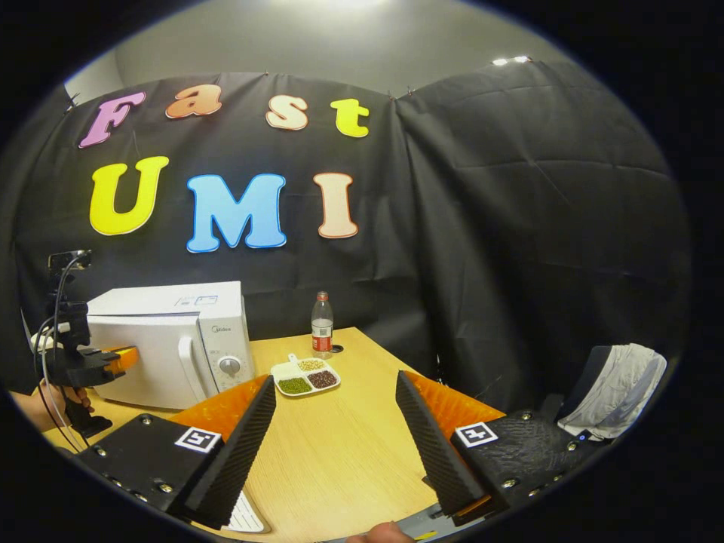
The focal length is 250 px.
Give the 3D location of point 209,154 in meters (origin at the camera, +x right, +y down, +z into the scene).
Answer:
(-0.525, -0.483, 0.636)

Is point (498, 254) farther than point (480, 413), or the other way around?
point (498, 254)

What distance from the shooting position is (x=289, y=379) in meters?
0.524

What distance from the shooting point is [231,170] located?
2.265ft

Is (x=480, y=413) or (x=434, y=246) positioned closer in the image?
(x=480, y=413)

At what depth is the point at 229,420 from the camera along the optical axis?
0.075m

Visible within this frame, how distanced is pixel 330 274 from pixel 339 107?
892 mm

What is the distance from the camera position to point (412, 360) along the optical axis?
1044mm

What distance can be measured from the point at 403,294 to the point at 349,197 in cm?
51.9

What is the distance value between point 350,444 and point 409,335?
0.738 m

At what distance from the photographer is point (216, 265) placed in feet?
2.267

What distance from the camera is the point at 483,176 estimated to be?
0.770m

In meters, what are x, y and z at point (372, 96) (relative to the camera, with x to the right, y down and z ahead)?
(0.102, -1.069, 0.973)

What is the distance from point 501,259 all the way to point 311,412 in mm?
801

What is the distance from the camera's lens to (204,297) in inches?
18.13

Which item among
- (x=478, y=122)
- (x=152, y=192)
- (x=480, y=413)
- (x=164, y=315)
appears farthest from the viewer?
(x=478, y=122)

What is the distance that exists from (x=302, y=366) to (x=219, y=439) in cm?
59.7

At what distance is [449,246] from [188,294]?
0.917 metres

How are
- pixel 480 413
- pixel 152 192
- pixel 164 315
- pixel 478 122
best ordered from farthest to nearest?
pixel 478 122
pixel 152 192
pixel 164 315
pixel 480 413

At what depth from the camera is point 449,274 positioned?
0.932m

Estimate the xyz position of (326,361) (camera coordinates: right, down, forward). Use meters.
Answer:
(-0.097, 0.300, 0.655)

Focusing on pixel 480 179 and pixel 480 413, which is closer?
pixel 480 413

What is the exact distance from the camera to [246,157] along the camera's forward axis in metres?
0.713
